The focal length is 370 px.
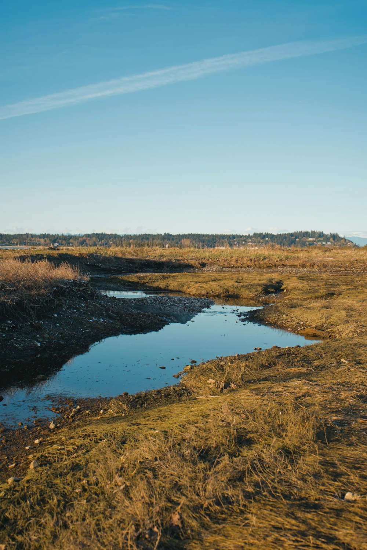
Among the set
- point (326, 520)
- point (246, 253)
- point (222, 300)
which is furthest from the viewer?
point (246, 253)

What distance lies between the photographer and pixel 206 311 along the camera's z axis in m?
19.5

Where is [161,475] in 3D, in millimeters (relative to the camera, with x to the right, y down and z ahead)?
(-231, 2123, 3885)

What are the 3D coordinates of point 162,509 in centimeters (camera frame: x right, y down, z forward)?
(-19, 215, 336)

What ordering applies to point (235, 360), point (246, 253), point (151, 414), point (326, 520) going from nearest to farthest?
point (326, 520), point (151, 414), point (235, 360), point (246, 253)

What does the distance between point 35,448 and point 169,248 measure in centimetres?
7406

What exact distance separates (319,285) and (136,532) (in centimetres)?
2456

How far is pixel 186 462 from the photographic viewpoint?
13.2 feet

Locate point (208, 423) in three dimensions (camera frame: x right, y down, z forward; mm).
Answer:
(341, 2046, 5055)

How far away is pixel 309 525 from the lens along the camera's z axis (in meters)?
3.05

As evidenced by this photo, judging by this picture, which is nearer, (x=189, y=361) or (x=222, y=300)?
(x=189, y=361)

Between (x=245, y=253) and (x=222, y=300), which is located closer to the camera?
(x=222, y=300)

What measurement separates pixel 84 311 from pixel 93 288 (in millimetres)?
2238

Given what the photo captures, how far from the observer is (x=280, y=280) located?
2961cm

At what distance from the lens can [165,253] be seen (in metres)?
61.5

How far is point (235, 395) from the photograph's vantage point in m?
6.35

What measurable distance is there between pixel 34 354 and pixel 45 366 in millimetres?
952

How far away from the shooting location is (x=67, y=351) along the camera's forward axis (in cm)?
1150

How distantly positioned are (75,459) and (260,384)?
3.74 meters

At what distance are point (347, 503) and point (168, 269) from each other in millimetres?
40646

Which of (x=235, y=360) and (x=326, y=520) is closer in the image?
(x=326, y=520)

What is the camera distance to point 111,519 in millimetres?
3330

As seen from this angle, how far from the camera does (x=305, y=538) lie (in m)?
2.91
